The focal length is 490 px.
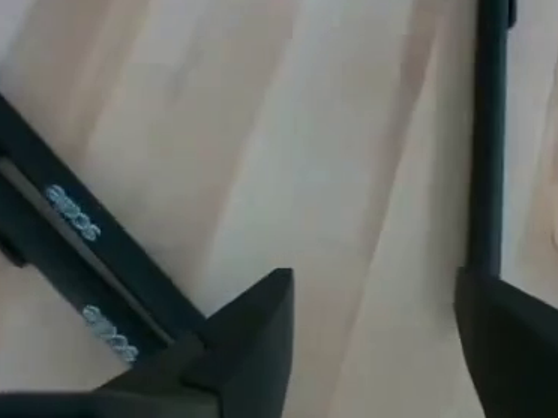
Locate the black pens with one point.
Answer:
[39,220]

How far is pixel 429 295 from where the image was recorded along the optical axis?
14.0cm

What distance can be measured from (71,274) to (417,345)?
96 mm

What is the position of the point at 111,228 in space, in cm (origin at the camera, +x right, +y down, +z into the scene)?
(-4.4, 0.5, 13.7)

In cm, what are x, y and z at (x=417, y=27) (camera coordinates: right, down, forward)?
(4.7, -6.2, 16.2)

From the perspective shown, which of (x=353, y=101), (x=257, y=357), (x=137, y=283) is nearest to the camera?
(x=257, y=357)

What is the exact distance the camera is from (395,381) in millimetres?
134

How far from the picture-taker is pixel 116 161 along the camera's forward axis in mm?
149

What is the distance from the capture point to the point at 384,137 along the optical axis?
0.152m

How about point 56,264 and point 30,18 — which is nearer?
point 56,264

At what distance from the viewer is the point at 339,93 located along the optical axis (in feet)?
0.509

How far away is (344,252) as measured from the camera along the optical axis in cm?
14.3

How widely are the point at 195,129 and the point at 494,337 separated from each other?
10.4cm

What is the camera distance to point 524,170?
150 mm

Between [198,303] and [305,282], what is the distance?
1.19 inches

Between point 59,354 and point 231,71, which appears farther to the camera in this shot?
point 231,71

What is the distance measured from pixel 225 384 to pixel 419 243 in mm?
96

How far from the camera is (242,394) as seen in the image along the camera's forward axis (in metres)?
0.068
